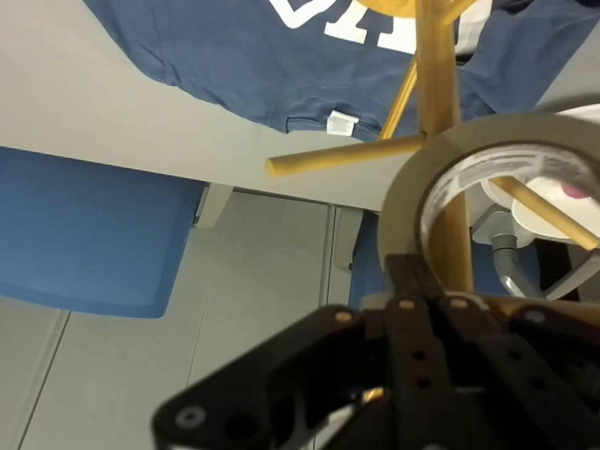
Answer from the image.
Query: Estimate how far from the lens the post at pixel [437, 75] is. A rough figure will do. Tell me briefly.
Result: I'd say 210 mm.
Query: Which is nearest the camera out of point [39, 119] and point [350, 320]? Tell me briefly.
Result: Point [350, 320] is closest.
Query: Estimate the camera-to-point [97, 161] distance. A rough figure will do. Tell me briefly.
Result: I'd say 728 mm.
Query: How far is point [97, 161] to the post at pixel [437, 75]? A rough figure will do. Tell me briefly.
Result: Approximately 643 mm.
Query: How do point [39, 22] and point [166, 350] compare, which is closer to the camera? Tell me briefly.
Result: Point [39, 22] is the nearer one.
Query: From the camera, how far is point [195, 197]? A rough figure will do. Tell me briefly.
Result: Approximately 982 mm.
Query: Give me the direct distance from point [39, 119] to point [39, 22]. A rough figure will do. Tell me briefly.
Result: Somewhere around 185 mm.
